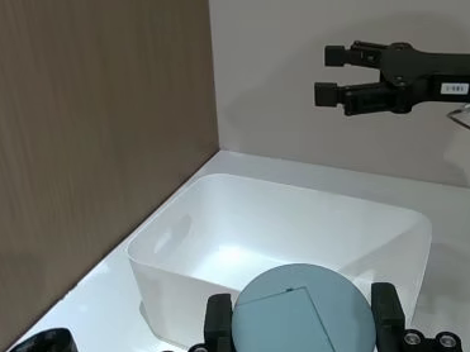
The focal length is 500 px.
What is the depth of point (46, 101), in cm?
55.7
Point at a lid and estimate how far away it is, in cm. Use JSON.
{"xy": [303, 329], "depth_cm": 17.1}
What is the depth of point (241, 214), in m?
0.675
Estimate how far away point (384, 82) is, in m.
0.396
